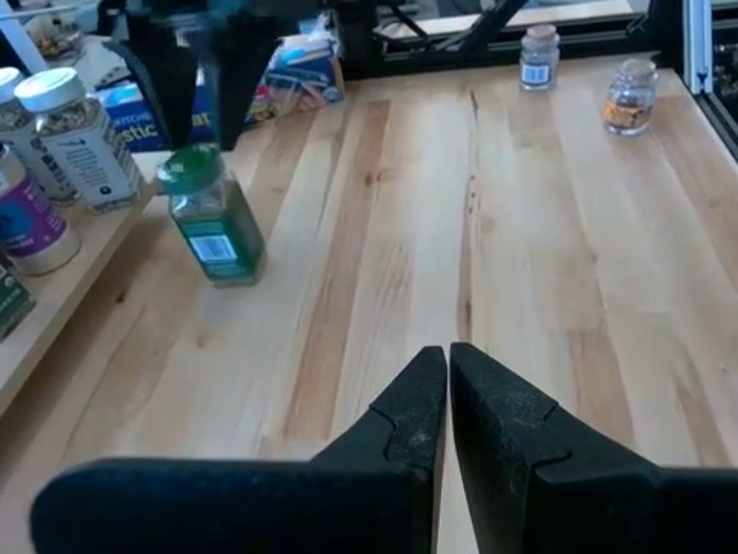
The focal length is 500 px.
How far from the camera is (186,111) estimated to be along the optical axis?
1.193ft

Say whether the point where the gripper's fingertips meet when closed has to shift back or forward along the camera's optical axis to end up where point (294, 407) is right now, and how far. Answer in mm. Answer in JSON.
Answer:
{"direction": "forward", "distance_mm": 213}

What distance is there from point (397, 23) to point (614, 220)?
1.403ft

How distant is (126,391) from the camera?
13.97 inches

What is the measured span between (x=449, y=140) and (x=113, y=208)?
0.321 meters

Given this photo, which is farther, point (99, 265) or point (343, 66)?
point (343, 66)

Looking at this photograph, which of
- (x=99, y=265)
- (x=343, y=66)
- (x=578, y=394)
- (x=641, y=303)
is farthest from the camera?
(x=343, y=66)

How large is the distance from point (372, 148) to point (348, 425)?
314 mm

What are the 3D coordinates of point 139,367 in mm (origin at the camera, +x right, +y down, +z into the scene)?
(-166, 65, 369)

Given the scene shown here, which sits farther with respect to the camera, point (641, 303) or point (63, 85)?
point (63, 85)

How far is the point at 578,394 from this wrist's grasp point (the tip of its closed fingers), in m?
0.219

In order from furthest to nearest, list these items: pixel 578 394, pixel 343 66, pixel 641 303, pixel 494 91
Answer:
pixel 343 66
pixel 494 91
pixel 641 303
pixel 578 394

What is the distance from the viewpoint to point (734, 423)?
26.2 centimetres

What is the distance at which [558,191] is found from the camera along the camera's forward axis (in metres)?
0.425

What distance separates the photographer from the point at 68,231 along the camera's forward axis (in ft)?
1.302

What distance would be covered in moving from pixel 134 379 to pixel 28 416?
0.074 metres

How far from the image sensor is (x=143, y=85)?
1.127 feet

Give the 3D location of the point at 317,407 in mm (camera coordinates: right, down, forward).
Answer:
(-32, 83, 319)

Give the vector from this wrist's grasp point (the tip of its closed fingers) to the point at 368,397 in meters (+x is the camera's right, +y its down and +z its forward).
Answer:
(-0.016, 0.057, 0.208)

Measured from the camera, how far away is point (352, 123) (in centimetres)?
56.8

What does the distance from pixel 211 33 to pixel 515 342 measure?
0.263 m

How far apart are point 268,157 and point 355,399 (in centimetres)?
32.5

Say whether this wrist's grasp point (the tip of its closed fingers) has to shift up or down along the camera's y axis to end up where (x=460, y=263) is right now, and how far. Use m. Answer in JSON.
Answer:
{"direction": "up", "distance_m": 0.030}

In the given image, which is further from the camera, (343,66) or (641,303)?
(343,66)

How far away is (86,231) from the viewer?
42.2 cm

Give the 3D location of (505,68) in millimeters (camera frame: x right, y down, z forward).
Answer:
(167, -256, 602)

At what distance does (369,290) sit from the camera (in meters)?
0.383
